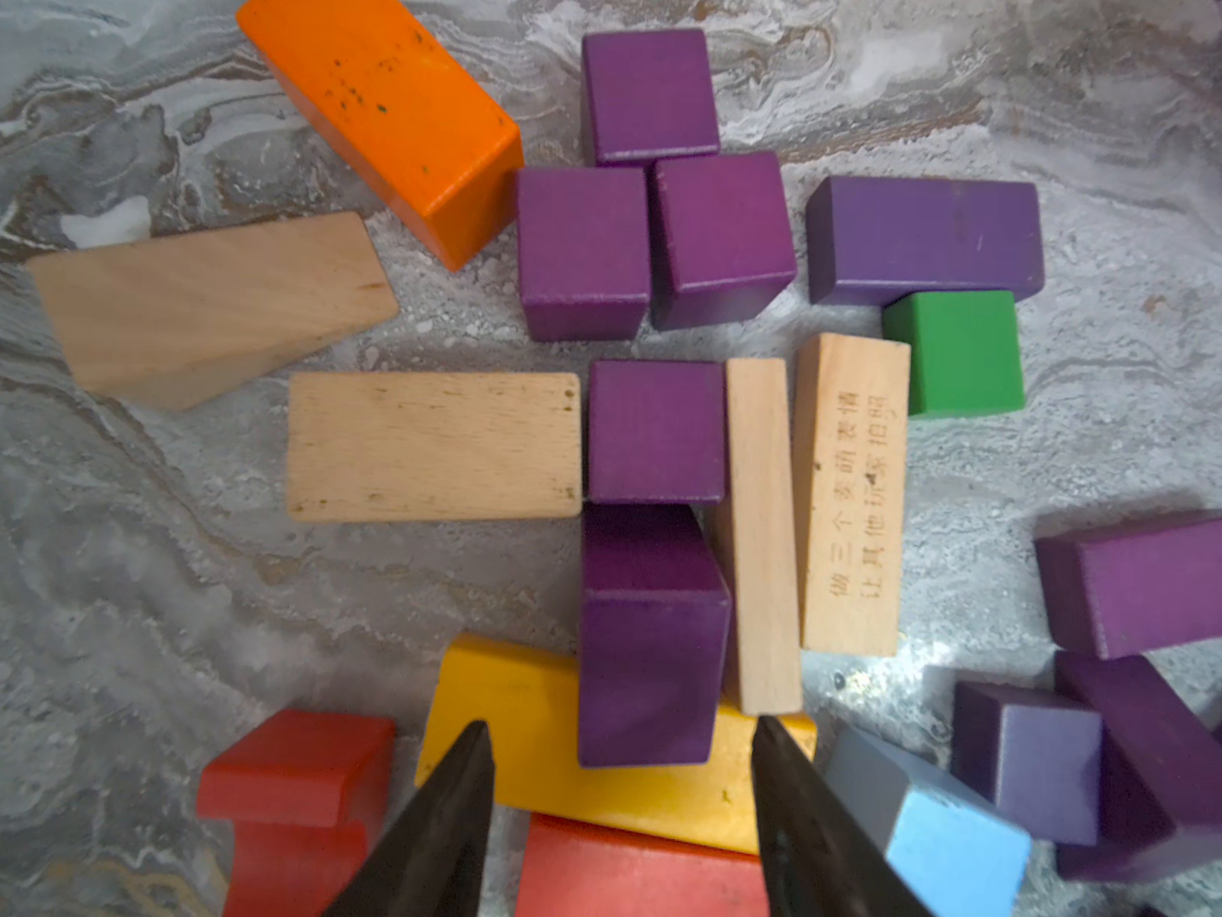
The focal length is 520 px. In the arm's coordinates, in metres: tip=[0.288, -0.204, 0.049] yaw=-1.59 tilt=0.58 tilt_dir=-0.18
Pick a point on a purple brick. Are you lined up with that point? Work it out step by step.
Purple brick: pixel (649, 634)
Going straight down, the gripper lands at: (619, 717)
Offset right in the image ≈ 0.006 m
Offset up in the image ≈ 0.017 m
Image right, in the arm's axes = (cos(yaw), sin(yaw)) = (cos(-1.59), sin(-1.59)) = (-0.019, -1.000)
Image up, in the arm's axes = (-sin(yaw), cos(yaw)) = (1.000, -0.019)
Move = offset right × image right + offset up × image up = 0.006 × (-0.019, -1.000) + 0.017 × (1.000, -0.019) = (0.017, -0.006) m
Goal = tip + move = (0.288, -0.204) + (0.017, -0.006) = (0.305, -0.210) m
Distance to move = √(0.017² + (-0.006)²) = 0.018 m
Lined up (within 0.02 m)? 0.018 < 0.02, so yes
